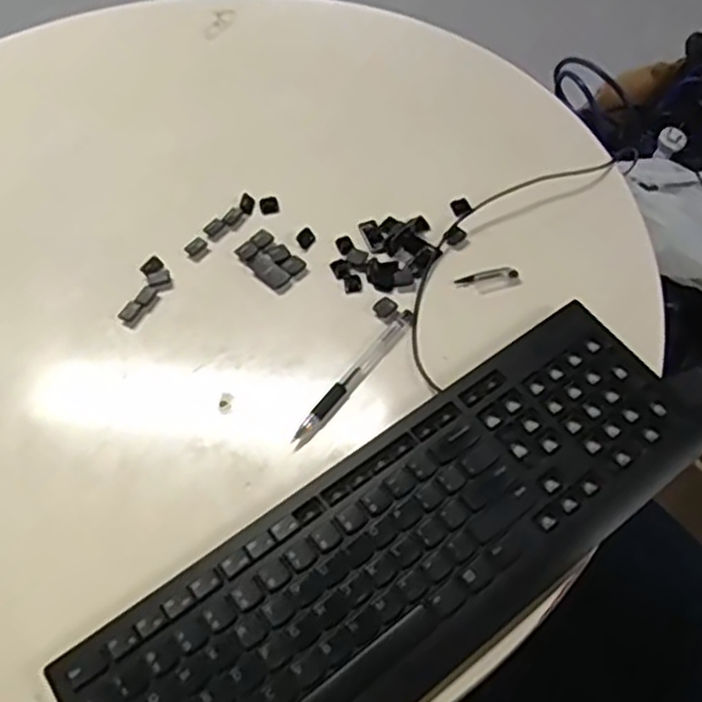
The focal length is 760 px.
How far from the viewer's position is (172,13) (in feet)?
2.681

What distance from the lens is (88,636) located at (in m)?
0.462

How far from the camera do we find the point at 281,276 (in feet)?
2.014

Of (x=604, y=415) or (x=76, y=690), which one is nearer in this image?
(x=76, y=690)

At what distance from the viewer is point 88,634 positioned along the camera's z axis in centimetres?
46.3

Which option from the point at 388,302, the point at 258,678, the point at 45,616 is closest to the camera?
the point at 258,678

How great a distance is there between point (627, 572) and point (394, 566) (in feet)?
0.853

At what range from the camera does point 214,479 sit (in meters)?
0.531

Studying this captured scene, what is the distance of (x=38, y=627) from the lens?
0.487m

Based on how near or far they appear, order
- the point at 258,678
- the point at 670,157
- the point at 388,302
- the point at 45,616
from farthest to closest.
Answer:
1. the point at 670,157
2. the point at 388,302
3. the point at 45,616
4. the point at 258,678

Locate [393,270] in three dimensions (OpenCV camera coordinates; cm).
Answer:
(3.5, -6.4, 60.3)

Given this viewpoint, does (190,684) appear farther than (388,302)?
No

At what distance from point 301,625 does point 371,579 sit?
0.048 meters

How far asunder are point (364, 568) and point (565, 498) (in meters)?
0.137

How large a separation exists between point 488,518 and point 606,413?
0.117m

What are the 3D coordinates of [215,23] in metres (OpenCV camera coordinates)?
(-0.142, -0.348, 0.823)

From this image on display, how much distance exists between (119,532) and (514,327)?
0.321 m

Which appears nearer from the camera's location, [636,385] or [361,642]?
[361,642]

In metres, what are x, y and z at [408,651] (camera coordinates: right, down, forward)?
(0.034, 0.176, 0.445)

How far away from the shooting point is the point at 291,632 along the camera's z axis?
1.484ft

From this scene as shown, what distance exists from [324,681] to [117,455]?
0.215m

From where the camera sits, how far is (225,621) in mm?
458

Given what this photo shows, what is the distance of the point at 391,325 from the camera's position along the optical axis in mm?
575
